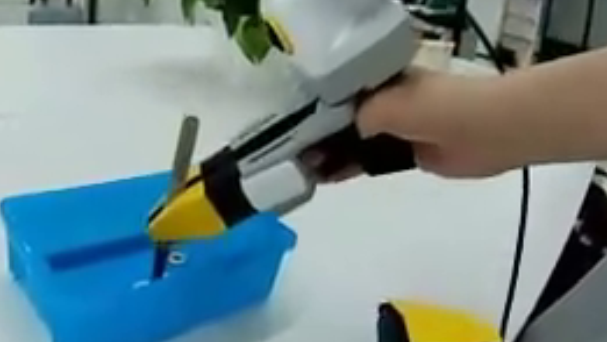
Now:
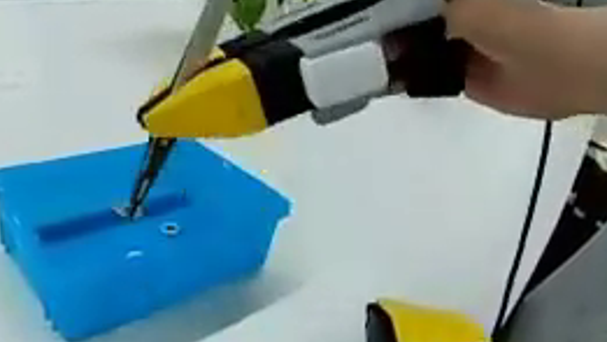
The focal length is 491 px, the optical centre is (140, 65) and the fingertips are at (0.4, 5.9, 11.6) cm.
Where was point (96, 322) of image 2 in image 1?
out of view
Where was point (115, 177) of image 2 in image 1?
[124, 208]
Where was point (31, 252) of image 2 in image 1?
[40, 279]
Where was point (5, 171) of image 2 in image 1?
[16, 199]
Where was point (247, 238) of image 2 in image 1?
[253, 270]
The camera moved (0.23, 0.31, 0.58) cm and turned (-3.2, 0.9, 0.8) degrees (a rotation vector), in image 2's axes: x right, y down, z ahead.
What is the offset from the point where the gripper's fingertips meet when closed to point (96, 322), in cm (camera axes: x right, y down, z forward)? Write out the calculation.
Match in image 1: out of view, so can't triangulate
Depth by eye: about 23.6 cm
Right of the camera: about -2.3 cm
Down from the camera: about 13.7 cm
Offset = (right, down, depth) - fingertips = (-2.3, 13.7, 23.6) - (0.4, 5.9, 11.6) = (-2.7, 7.8, 12.0) cm
Between the fingers? no
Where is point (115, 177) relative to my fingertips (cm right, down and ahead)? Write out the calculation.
Match in image 1: (124, 208)
Lens distortion: small
Corrected for the turn = (124, 208) rotated by (3.2, -0.9, -0.8) degrees = (118, 179)
Disparity in x = 118 - 115 = 3 px, too small to triangulate
Depth by eye: about 35.1 cm
Right of the camera: about -1.8 cm
Down from the camera: about 8.2 cm
Offset = (right, down, depth) - fingertips = (-1.8, 8.2, 35.1) - (0.4, 5.9, 11.6) = (-2.2, 2.3, 23.5) cm
Between the fingers? no
